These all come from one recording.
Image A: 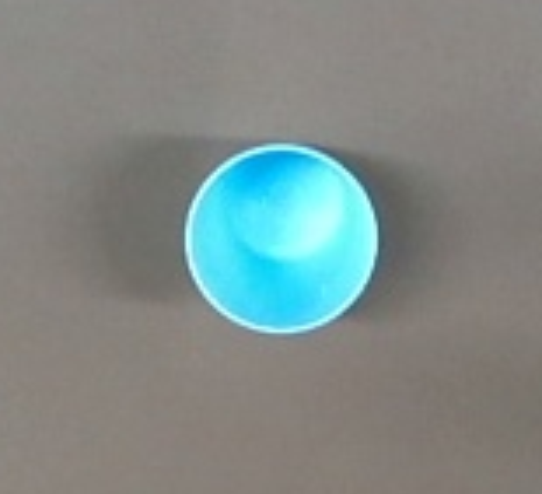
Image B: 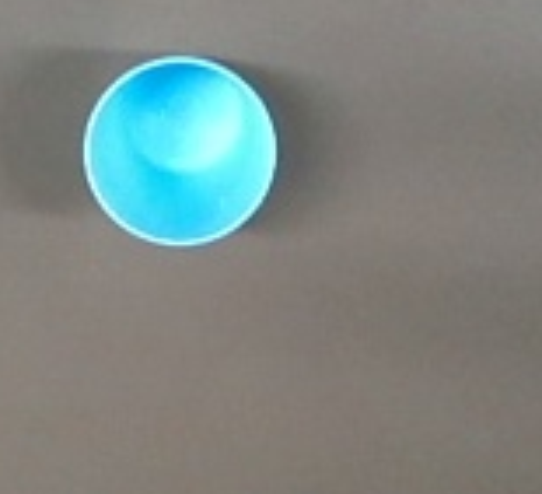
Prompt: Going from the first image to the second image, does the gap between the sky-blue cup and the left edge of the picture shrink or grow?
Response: shrink

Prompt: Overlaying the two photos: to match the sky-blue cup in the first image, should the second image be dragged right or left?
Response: right

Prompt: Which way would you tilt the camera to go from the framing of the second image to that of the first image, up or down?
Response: up

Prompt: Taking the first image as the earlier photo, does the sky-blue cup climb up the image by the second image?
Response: yes

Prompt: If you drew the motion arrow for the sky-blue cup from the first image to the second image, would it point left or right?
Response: left

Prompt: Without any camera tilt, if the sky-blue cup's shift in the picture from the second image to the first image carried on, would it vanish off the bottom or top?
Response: bottom

